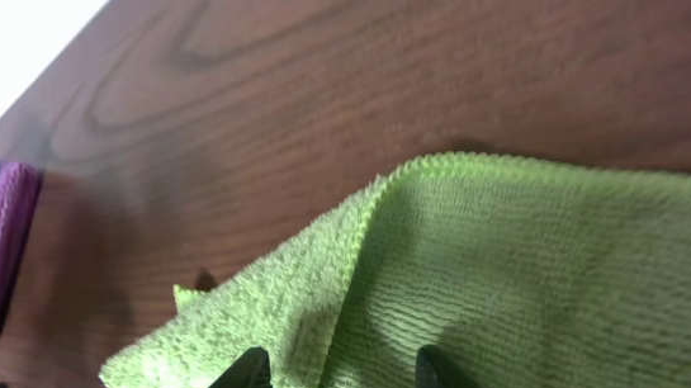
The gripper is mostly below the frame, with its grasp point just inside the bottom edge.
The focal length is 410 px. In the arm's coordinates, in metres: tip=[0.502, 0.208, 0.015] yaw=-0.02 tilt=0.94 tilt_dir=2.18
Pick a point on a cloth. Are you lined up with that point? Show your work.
Cloth: pixel (10, 203)
Spot straight below the gripper: (359, 375)
Offset right in the image ~ -0.318 m
Offset up in the image ~ 0.109 m
Image right, in the arm's axes = (cos(yaw), sin(yaw)) = (cos(-0.02), sin(-0.02)) = (1.000, -0.020)
Image up, in the arm's axes = (-sin(yaw), cos(yaw)) = (0.020, 1.000)
Move = offset right * image right + offset up * image up = -0.318 * (1.000, -0.020) + 0.109 * (0.020, 1.000) = (-0.316, 0.115) m
Goal = tip + move = (0.502, 0.208) + (-0.316, 0.115) = (0.186, 0.323) m
Distance to move = sqrt((-0.316)**2 + 0.115**2) = 0.336 m
Lined up (within 0.02 m)? 0.336 >= 0.02, so no
